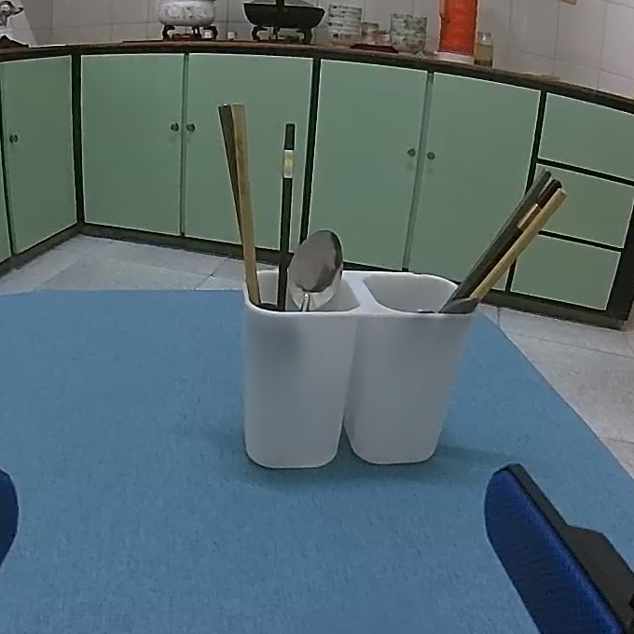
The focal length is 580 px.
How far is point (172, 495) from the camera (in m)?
0.361
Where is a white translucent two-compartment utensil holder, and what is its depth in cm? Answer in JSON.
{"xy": [296, 354], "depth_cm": 34.7}
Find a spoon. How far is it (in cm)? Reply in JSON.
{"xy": [318, 257], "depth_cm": 38.4}
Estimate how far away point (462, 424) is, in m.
0.441
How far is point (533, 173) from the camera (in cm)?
162.1
